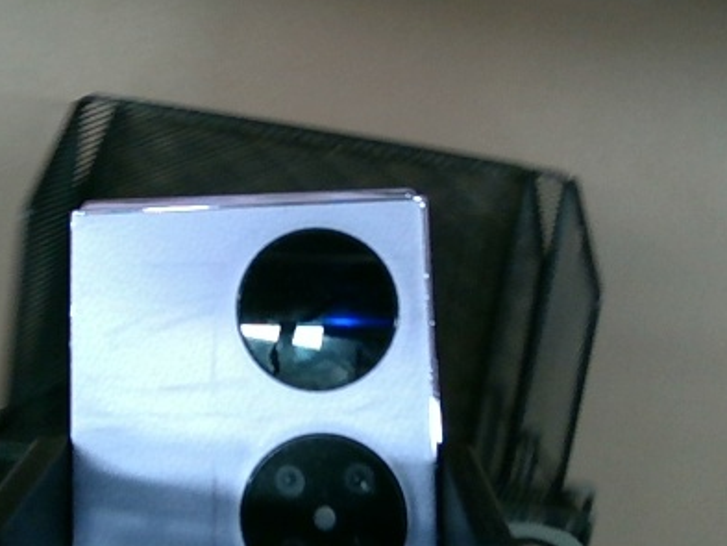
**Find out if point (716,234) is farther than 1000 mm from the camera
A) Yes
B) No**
B) No

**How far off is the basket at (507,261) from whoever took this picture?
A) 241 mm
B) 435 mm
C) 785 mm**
B) 435 mm

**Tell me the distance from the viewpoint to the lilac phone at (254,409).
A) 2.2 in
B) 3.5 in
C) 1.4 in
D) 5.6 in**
D) 5.6 in

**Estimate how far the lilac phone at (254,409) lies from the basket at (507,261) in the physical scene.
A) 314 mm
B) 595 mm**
A) 314 mm

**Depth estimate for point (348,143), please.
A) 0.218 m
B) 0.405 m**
B) 0.405 m

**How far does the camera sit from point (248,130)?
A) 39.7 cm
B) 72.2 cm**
A) 39.7 cm

